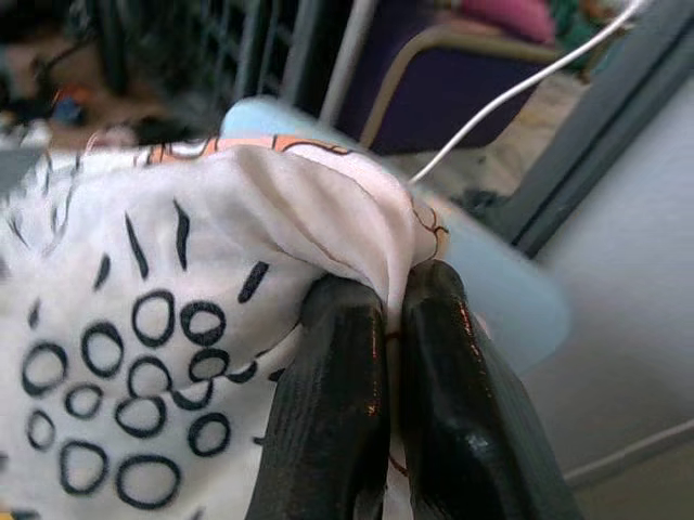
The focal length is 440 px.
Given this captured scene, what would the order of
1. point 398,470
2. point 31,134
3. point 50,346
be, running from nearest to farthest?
1. point 398,470
2. point 50,346
3. point 31,134

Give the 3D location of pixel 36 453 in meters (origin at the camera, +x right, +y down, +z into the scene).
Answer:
(-0.071, 0.045, 0.098)

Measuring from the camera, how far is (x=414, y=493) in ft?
0.220

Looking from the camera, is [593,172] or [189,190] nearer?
[189,190]

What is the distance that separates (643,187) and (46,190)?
675mm

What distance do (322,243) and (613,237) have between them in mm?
668

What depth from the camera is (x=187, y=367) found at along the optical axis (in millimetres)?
94

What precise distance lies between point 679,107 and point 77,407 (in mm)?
673

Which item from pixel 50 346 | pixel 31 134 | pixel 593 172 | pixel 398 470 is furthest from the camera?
pixel 31 134

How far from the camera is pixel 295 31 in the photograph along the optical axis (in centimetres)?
101.0

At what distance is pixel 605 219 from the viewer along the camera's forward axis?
0.630 meters

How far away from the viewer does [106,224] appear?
0.105 m

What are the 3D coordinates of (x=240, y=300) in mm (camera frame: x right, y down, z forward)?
(-23, 10, 92)

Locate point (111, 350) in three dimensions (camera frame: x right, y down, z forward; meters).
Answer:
(-0.054, 0.022, 0.098)

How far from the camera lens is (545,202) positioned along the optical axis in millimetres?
640

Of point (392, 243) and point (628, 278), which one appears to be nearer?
point (392, 243)

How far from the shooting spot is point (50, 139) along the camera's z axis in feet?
3.659

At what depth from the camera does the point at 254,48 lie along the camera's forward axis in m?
1.120

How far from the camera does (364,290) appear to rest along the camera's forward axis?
0.082 m

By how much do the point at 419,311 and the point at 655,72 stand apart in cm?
59.7

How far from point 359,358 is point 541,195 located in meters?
0.648

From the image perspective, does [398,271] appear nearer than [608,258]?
Yes

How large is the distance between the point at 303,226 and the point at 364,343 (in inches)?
1.23
